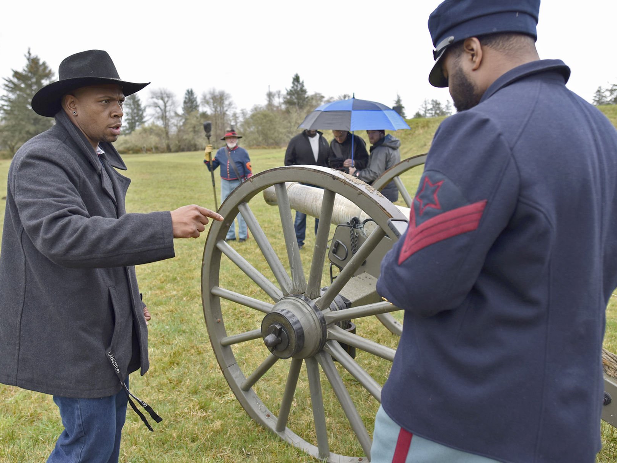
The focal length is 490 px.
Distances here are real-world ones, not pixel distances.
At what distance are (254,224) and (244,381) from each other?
966mm

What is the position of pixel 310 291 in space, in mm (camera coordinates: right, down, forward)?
(12, 291, 2381)

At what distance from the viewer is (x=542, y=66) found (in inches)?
44.0

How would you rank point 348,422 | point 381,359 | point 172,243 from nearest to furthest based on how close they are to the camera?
point 172,243
point 348,422
point 381,359

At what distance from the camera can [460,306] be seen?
1.13m

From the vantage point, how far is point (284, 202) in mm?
2414

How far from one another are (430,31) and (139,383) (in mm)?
3161

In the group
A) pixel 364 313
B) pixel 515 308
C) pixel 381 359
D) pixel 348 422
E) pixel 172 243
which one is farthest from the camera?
pixel 381 359

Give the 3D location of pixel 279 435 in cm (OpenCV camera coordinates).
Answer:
(-16, 114, 276)

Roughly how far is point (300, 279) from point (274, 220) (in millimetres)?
7394

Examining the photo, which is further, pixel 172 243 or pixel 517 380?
pixel 172 243

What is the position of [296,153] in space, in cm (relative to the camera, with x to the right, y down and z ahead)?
(-16, -106, 672)

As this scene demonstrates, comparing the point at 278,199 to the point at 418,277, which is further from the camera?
the point at 278,199

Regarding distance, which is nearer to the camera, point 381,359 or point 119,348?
point 119,348

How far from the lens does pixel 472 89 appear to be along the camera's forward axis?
121cm

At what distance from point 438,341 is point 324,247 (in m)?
1.13

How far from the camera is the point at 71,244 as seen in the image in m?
1.59

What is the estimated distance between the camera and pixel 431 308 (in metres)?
1.10

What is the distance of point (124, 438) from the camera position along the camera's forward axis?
9.54 ft

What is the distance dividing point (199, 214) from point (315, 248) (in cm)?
65

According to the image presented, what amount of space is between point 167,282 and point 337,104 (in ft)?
9.90

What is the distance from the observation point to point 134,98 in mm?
67323

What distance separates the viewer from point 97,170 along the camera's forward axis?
6.35 feet
